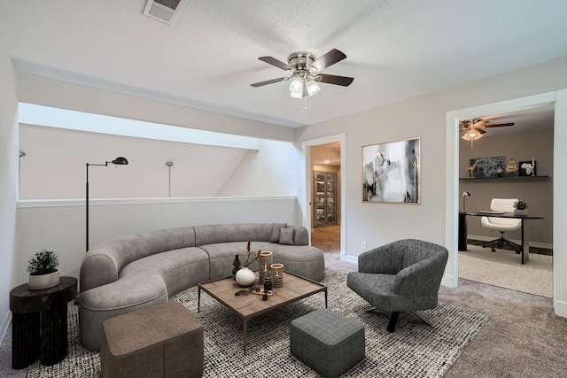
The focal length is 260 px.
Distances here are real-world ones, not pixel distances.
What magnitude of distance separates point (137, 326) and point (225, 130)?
3472 millimetres

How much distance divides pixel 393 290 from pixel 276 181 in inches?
171

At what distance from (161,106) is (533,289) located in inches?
225

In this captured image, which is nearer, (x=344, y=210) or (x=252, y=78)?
(x=252, y=78)

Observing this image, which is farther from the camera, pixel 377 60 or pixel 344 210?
pixel 344 210

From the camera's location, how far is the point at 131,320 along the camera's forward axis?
6.21 feet

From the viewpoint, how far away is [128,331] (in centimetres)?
175

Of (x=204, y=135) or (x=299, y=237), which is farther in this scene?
(x=204, y=135)

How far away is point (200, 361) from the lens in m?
1.82

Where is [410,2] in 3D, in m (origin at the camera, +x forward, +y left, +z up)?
(1.87, -0.92, 1.35)

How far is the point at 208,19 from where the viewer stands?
2.07m

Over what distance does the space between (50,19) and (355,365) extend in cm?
359

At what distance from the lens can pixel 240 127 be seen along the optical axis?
191 inches

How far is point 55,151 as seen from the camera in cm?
448

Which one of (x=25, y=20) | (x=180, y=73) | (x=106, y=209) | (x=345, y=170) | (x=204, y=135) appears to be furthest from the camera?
(x=204, y=135)

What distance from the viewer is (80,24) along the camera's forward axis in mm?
2129

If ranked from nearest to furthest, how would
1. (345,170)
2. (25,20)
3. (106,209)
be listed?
(25,20)
(106,209)
(345,170)

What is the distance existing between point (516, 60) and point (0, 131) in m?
5.10

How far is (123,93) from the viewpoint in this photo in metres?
3.59

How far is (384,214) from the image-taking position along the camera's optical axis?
4.25 meters

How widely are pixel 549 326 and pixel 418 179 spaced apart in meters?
2.07

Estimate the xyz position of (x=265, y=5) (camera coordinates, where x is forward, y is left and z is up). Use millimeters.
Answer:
(1913, 134, 1353)

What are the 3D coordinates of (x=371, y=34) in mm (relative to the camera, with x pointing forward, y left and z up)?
(2268, -771, 1348)
